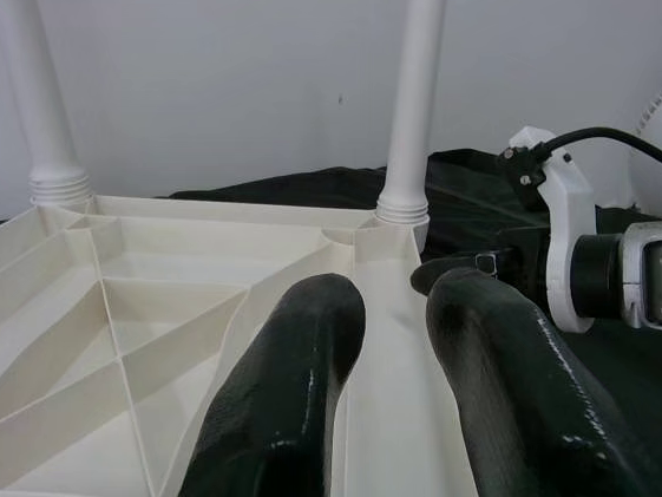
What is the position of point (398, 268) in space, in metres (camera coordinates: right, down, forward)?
(0.057, 0.017, 0.402)

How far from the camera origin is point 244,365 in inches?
2.68

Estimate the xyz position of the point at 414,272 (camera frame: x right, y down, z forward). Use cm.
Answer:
(6.0, 1.7, 33.8)

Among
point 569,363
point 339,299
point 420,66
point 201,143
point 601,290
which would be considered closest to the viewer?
point 569,363

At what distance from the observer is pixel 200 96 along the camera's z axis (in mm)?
590

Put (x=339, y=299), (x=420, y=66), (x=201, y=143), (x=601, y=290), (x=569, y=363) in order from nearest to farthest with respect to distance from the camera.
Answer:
(x=569, y=363) → (x=339, y=299) → (x=601, y=290) → (x=420, y=66) → (x=201, y=143)

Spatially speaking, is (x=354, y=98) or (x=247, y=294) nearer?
(x=247, y=294)

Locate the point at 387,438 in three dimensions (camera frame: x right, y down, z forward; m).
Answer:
(0.027, 0.091, 0.225)

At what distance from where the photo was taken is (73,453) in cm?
23.3

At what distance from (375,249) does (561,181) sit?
17.6cm

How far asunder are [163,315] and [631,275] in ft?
0.91

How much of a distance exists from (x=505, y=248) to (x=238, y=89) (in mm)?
440

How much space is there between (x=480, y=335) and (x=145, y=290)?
26.9 centimetres

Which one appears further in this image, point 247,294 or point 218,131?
point 218,131

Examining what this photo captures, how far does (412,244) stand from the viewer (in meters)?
0.40

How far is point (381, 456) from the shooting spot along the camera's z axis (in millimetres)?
214

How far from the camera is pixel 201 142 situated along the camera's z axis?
2.004 ft

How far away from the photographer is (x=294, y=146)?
68.5 centimetres

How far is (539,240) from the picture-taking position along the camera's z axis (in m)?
0.28

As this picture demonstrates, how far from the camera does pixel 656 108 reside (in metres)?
0.58

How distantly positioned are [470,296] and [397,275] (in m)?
0.31

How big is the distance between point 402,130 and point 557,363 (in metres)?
0.38
